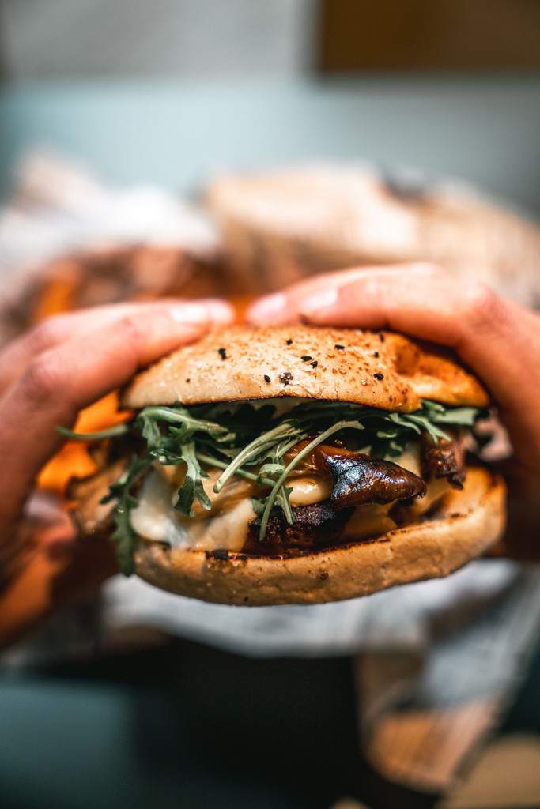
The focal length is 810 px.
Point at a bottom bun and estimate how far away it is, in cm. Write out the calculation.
Position in the image: (345, 562)
Edges: (141, 577), (501, 526)
Apparent size = sqrt((501 - 141)^2 + (577 - 526)^2) = 364 px
Real size ≈ 11.0 cm
Depth = focal length * real size / apparent size = 810 * 11.0 / 364 = 24.5 cm
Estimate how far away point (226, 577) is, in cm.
24.0
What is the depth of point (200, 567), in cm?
24.3
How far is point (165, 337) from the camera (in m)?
0.273
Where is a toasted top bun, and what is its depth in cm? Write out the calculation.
Position in the image: (307, 371)
Edges: (138, 374), (485, 391)
Apparent size = sqrt((485 - 138)^2 + (391 - 374)^2) = 347 px
Real size ≈ 10.6 cm
Depth = focal length * real size / apparent size = 810 * 10.6 / 347 = 24.7 cm
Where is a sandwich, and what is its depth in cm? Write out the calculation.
Position in the image: (293, 468)
Edges: (73, 481), (474, 456)
Apparent size = sqrt((474 - 73)^2 + (481 - 456)^2) = 402 px
Real size ≈ 12.3 cm
Depth = focal length * real size / apparent size = 810 * 12.3 / 402 = 24.8 cm
